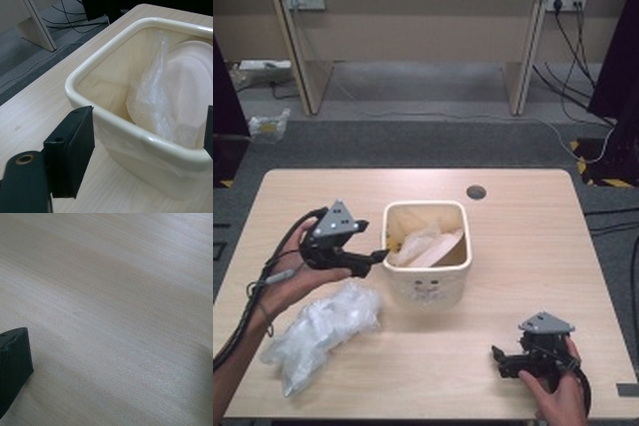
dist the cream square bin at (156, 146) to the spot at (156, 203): 6 inches
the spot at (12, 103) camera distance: 17 inches
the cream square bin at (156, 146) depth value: 5 inches
